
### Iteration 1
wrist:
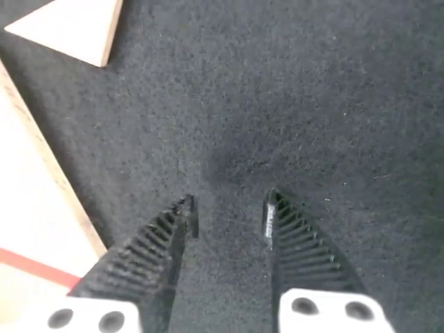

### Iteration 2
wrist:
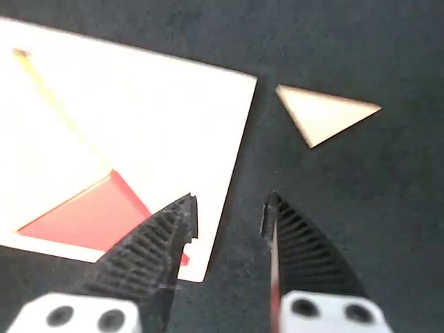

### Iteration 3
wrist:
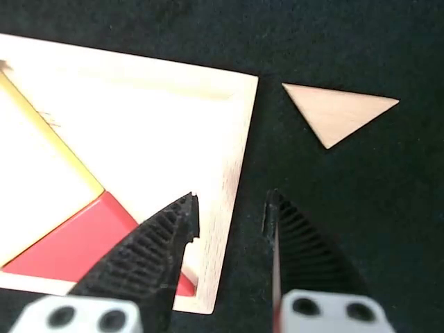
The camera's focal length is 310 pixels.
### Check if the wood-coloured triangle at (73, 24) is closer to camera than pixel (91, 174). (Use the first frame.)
Yes

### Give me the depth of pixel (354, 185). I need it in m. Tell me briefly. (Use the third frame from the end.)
0.125 m.

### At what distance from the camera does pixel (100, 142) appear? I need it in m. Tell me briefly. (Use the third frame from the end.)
Close to 0.126 m.

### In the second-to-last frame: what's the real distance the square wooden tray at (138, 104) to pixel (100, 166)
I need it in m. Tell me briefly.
Close to 0.038 m.

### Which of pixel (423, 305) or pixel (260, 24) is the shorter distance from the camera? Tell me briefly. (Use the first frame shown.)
Going with pixel (260, 24).

